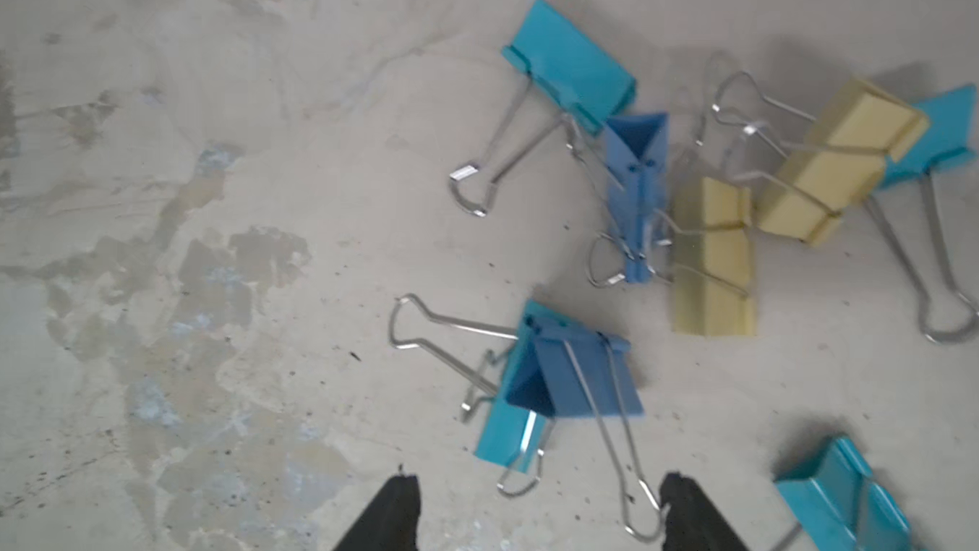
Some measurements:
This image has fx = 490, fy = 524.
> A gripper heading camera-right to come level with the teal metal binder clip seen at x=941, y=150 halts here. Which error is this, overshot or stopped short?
Stopped short.
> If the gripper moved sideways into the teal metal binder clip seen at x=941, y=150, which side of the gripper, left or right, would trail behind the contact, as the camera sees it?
Left.
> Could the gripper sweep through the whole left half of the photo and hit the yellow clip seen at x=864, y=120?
No.
